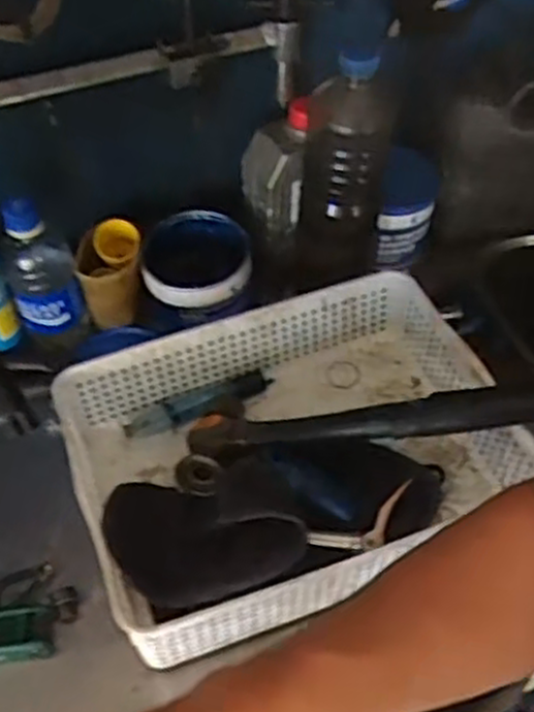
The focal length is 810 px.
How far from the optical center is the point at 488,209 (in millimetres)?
824

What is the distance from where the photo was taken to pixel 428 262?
0.828m

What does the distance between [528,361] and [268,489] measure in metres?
0.268

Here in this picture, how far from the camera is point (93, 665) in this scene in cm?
59.6

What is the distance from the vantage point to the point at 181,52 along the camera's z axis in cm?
65.2

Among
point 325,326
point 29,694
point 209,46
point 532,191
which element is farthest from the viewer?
point 532,191

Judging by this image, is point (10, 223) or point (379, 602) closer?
point (379, 602)

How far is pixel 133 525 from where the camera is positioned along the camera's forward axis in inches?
24.26

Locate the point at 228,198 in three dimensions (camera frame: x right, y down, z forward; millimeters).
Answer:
(-37, -154, 781)

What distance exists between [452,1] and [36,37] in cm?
36.2

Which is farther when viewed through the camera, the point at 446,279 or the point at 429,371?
the point at 446,279

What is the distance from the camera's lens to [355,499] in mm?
628

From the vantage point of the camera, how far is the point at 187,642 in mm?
544

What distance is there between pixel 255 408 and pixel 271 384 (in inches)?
1.08

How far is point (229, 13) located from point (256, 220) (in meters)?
0.206

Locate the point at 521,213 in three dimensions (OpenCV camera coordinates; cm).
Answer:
(26.4, -15.0, 83.8)

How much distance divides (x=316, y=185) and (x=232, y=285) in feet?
0.386

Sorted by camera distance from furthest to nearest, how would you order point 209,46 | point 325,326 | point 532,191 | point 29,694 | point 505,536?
point 532,191 > point 325,326 > point 209,46 > point 29,694 > point 505,536

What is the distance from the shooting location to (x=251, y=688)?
37.0 cm

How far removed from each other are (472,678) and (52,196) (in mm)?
549

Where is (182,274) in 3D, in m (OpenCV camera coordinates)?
(-0.082, -0.079, 0.780)

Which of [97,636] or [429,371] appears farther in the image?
[429,371]

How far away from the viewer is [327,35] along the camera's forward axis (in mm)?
689
